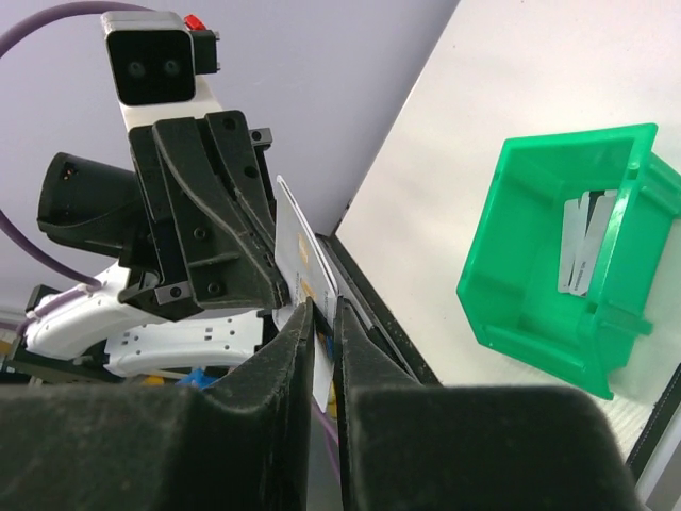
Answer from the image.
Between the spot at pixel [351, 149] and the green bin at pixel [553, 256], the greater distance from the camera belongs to the spot at pixel [351, 149].
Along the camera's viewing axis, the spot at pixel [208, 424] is 4.1 centimetres out.
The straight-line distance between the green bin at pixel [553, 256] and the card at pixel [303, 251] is 31.2 centimetres.
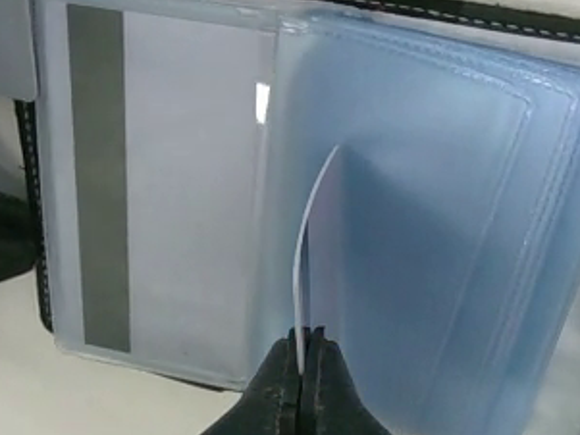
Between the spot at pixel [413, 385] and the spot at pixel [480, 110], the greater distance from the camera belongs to the spot at pixel [413, 385].
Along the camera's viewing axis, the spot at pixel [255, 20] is 15.5 centimetres out.
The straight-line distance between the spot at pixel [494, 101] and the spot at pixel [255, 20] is 5.0 centimetres.
